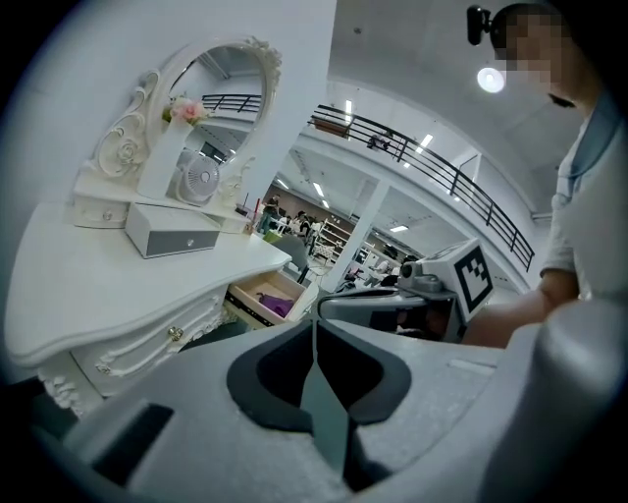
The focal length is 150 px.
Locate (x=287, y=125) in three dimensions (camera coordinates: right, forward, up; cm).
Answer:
(-17.1, 80.4, 81.0)

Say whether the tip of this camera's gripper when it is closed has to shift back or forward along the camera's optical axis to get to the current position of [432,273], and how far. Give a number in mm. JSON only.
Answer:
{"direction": "forward", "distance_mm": 30}

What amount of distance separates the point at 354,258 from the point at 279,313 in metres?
2.587

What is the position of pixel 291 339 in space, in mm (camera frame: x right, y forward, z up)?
(-12, 75, -51)

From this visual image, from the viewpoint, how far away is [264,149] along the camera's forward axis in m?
0.746

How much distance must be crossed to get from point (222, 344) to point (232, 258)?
47.1 centimetres

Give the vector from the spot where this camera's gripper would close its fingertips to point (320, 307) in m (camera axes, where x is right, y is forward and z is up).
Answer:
(-0.001, 0.034, -0.006)

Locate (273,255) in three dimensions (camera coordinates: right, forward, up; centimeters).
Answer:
(-20.8, 74.1, -3.9)

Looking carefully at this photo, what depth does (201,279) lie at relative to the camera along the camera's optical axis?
0.296m

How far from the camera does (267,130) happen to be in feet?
2.174

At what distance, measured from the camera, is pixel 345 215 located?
4689 millimetres

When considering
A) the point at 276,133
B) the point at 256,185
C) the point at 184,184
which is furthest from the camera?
the point at 256,185

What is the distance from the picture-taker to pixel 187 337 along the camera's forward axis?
286 mm

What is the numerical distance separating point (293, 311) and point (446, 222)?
3.567 m

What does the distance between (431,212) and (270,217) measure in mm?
4818

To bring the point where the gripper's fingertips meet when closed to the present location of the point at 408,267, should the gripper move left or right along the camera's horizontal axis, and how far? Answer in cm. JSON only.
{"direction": "right", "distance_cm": 11.3}

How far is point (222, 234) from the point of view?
622mm

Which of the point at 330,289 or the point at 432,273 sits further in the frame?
the point at 330,289

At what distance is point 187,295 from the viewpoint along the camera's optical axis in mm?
233

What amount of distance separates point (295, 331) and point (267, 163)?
3.349ft

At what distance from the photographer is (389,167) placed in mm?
2459

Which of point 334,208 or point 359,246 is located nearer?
point 359,246

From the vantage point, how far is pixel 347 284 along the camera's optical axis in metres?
2.641

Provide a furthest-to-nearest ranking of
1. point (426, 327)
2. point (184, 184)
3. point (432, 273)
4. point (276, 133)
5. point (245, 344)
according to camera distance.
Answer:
point (276, 133)
point (184, 184)
point (432, 273)
point (426, 327)
point (245, 344)

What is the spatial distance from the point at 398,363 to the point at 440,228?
4361 mm

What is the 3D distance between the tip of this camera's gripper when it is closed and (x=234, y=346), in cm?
6.8

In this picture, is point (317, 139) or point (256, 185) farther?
point (317, 139)
